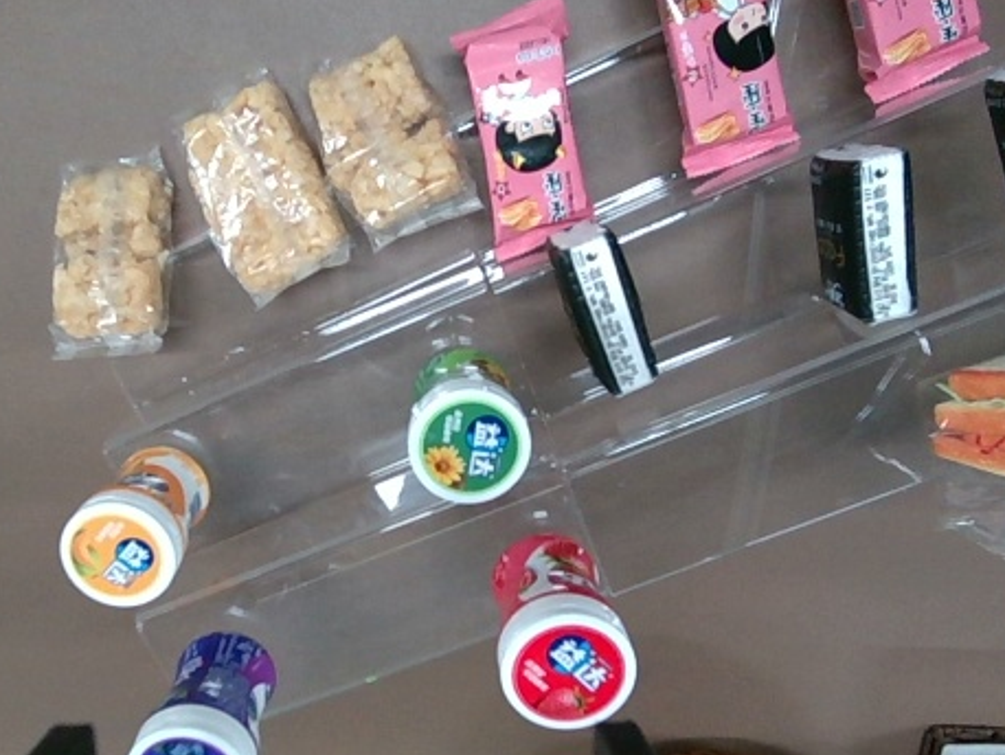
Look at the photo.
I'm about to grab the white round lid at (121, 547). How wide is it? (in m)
0.054 m
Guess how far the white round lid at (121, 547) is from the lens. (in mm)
About 392 mm.
